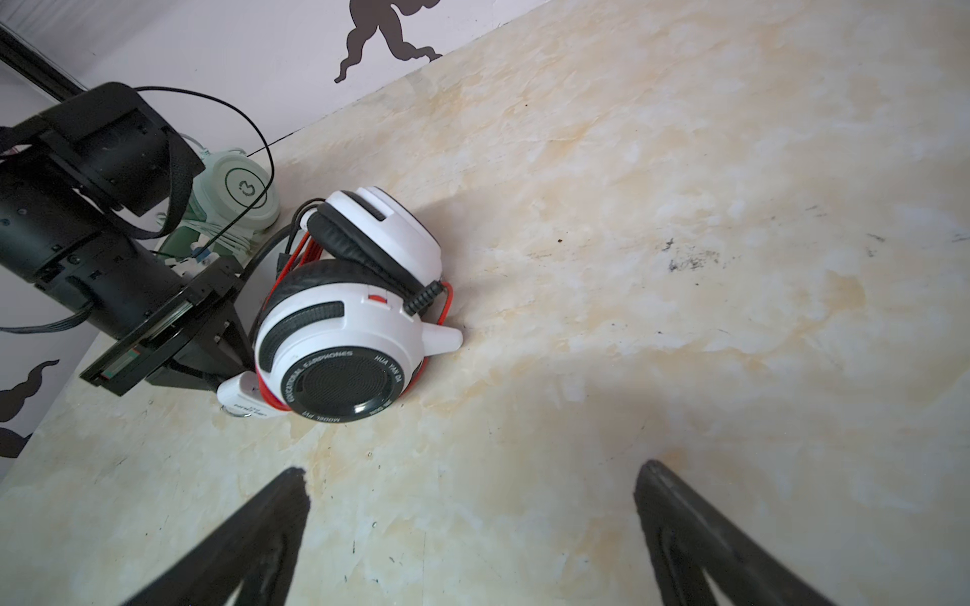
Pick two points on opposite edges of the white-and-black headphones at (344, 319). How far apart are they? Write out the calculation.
Actual size: about 9.4 cm
Edges: (275, 286), (424, 358)
Size in pixels = sqrt((424 - 275)^2 + (358 - 286)^2) = 165 px
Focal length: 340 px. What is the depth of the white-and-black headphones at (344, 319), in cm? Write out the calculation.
Distance = focal length * actual size / size in pixels = 340 * 9.4 / 165 = 19.4 cm
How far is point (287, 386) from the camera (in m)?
0.19
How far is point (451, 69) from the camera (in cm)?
47.1
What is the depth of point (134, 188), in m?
0.24
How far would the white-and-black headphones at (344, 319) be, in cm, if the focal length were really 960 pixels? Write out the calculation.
Distance = focal length * actual size / size in pixels = 960 * 9.4 / 165 = 54.7 cm
